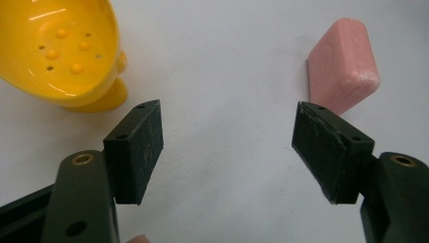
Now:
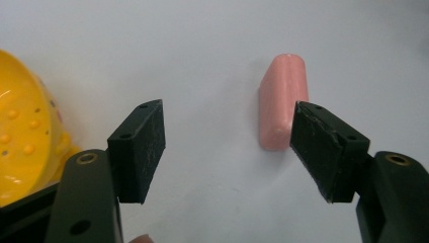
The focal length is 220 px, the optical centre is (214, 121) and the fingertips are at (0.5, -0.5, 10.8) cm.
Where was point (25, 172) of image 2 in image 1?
[71, 90]
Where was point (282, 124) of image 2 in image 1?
[352, 74]
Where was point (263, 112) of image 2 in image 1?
[317, 76]
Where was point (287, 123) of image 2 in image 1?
[358, 74]
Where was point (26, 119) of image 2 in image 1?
[76, 41]
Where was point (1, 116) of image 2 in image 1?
[50, 33]
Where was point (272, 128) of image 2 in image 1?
[338, 81]
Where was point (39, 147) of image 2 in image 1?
[89, 68]
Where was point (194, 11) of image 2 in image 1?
out of view
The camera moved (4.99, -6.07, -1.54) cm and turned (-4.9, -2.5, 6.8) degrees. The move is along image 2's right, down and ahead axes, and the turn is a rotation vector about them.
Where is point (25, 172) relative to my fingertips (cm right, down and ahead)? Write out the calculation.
Same point in image 1: (71, 90)
Lens distortion: small
With the camera's turn undone = (71, 90) rotated by (4.9, 2.5, -6.8) degrees = (79, 88)
Shift in y = 88 - 172 = -84 px
Pixels from centre = 88 - 121 = -33 px
Depth = (focal length × move down - pixels from centre × move ahead) / shift = (220 × (-6.07) - (-33) × (-1.54)) / (-84) = (-1335.4 - 50.82) / (-84) = -1386.22 / (-84) = 16.5 cm
Right of the camera = (x - centre x) × depth / focal length = (25 - 214) × 16.5 / 220 = -14.2 cm
Down from the camera = (y - centre y) × depth / focal length = (172 - 121) × 16.5 / 220 = 3.8 cm
Offset = (right, down, depth) - fingertips = (-14.2, 3.8, 16.5) - (0.5, -0.5, 10.8) = (-14.7, 4.3, 5.7) cm
Between the fingers? no
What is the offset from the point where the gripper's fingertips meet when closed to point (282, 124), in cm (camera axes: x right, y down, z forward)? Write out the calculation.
Same point in image 1: (352, 74)
Lens distortion: small
With the camera's turn undone = (352, 74) rotated by (4.9, 2.5, -6.8) degrees = (361, 35)
Shift in y = 35 - 124 = -89 px
Pixels from centre = 35 - 121 = -86 px
Depth = (focal length × move down - pixels from centre × move ahead) / shift = (220 × (-6.07) - (-86) × (-1.54)) / (-89) = (-1335.4 - 132.44) / (-89) = -1467.84 / (-89) = 16.5 cm
Right of the camera = (x - centre x) × depth / focal length = (282 - 214) × 16.5 / 220 = 5.1 cm
Down from the camera = (y - centre y) × depth / focal length = (124 - 121) × 16.5 / 220 = 0.2 cm
Offset = (right, down, depth) - fingertips = (5.1, 0.2, 16.5) - (0.5, -0.5, 10.8) = (4.6, 0.7, 5.7) cm
Between the fingers? no
